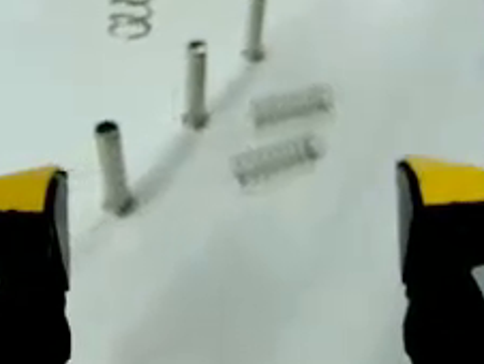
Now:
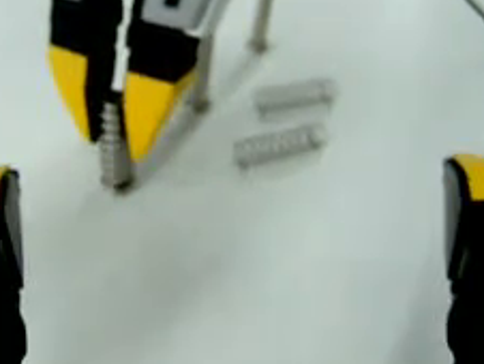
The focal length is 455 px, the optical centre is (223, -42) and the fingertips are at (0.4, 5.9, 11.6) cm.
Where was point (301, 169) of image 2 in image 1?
[299, 181]
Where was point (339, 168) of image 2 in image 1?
[336, 176]
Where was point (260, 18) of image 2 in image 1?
[253, 28]
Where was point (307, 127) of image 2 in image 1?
[303, 137]
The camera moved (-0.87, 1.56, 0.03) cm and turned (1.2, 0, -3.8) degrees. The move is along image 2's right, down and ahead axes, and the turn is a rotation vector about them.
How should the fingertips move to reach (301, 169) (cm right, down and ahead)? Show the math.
Match in image 1: (299, 181)
Lens distortion: too large to triangulate
Depth ≈ 22.7 cm
Right of the camera ≈ 4.2 cm
Down from the camera ≈ 11.6 cm
Offset = (right, down, depth) - fingertips = (4.2, 11.6, 22.7) - (0.4, 5.9, 11.6) = (3.8, 5.7, 11.1) cm
Between the fingers? no
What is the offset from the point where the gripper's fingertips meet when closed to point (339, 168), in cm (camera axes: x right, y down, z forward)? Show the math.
Match in image 1: (336, 176)
Lens distortion: too large to triangulate
Depth ≈ 22.9 cm
Right of the camera ≈ 6.5 cm
Down from the camera ≈ 11.7 cm
Offset = (right, down, depth) - fingertips = (6.5, 11.7, 22.9) - (0.4, 5.9, 11.6) = (6.1, 5.8, 11.3) cm
Between the fingers? no
